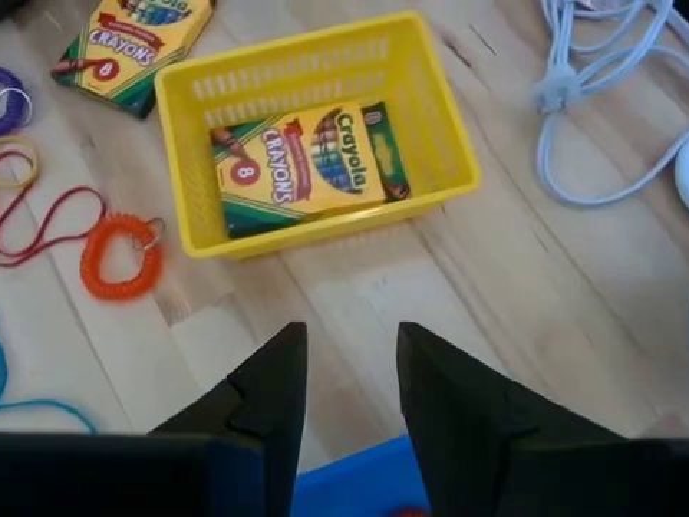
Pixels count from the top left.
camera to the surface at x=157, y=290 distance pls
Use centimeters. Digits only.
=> 27.4
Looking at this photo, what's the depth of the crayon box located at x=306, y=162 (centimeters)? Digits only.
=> 28.5
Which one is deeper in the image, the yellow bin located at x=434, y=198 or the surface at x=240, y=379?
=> yellow bin located at x=434, y=198
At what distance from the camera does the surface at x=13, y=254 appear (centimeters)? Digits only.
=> 27.4
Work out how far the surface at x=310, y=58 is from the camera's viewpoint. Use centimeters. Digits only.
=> 26.9
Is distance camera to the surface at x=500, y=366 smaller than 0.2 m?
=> no
